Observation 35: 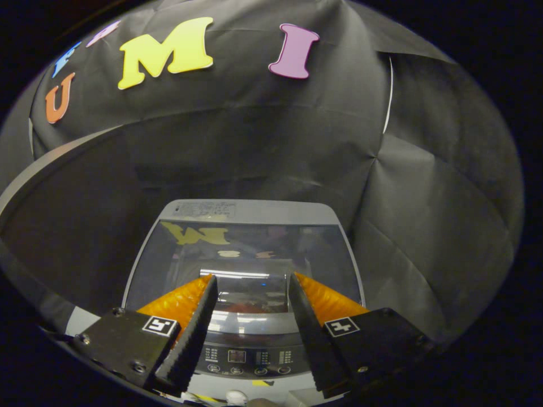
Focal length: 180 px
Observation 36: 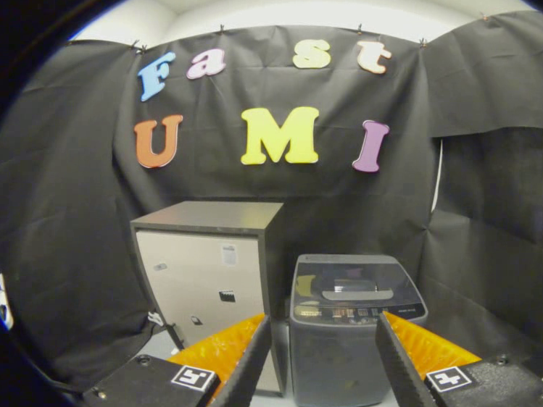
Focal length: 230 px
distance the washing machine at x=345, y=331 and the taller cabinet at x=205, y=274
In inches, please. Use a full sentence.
The estimated distance from the taller cabinet at x=205, y=274 to the washing machine at x=345, y=331 is 15.1 inches.

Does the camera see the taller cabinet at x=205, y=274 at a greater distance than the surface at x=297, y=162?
No.

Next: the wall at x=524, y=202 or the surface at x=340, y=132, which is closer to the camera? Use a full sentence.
Weighing the wall at x=524, y=202 against the surface at x=340, y=132 for camera distance, the nearer is the wall at x=524, y=202.

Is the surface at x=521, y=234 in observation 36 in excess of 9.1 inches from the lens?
Yes.

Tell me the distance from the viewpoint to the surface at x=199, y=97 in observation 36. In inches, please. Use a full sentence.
The range from the camera to the surface at x=199, y=97 in observation 36 is 41.2 inches.

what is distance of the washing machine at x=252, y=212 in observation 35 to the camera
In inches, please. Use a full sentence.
The camera is separated from the washing machine at x=252, y=212 in observation 35 by 12.2 inches.

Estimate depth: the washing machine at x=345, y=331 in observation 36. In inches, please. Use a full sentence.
The distance between the lens and the washing machine at x=345, y=331 in observation 36 is 18.0 inches.

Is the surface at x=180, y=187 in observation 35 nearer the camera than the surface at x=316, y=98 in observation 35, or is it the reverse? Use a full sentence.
Comparing the surface at x=180, y=187 in observation 35 with the surface at x=316, y=98 in observation 35, the nearer to the camera is the surface at x=316, y=98 in observation 35.

